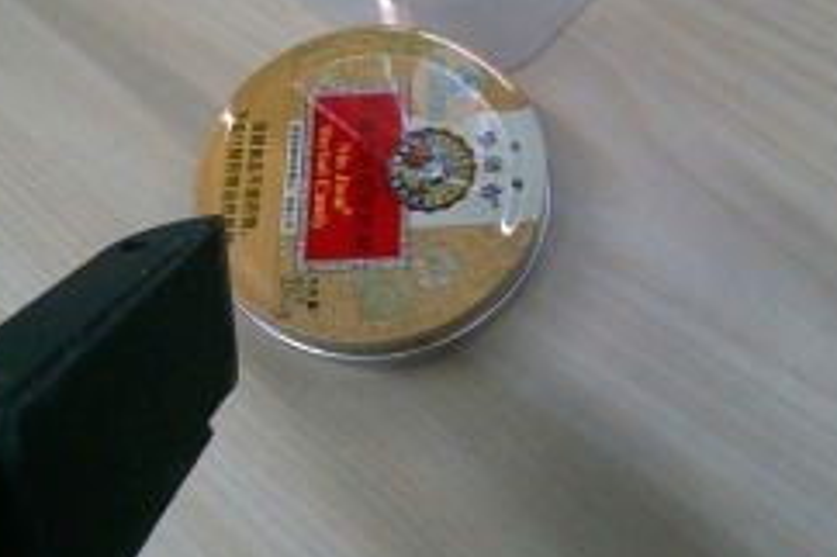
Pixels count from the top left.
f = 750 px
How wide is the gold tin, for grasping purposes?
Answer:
2.7 in
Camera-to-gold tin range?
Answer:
6.0 in
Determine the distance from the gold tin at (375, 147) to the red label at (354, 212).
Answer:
0.6 in
